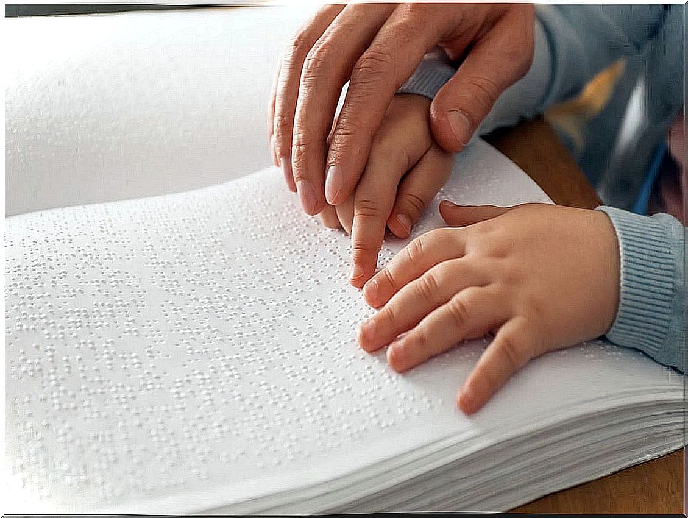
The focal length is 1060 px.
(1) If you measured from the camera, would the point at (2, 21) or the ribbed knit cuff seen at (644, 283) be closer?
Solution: The ribbed knit cuff seen at (644, 283)
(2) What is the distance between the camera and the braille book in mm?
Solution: 441 mm
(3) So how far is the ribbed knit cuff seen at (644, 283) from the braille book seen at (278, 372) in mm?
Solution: 162 mm
